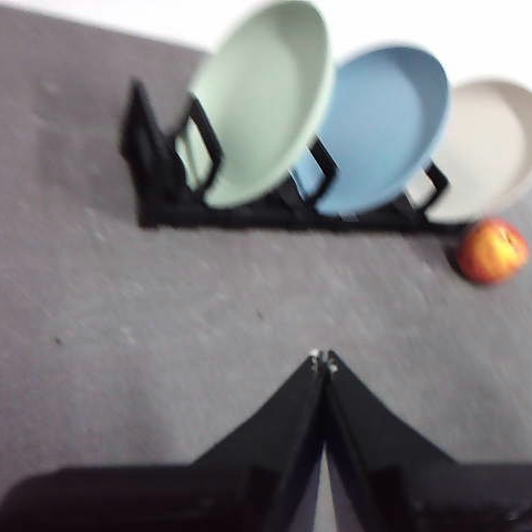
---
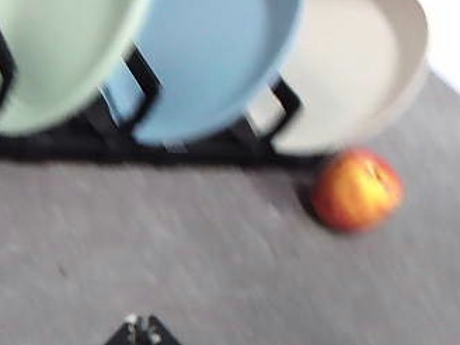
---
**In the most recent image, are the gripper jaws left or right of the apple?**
left

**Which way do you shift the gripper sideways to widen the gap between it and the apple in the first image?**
left

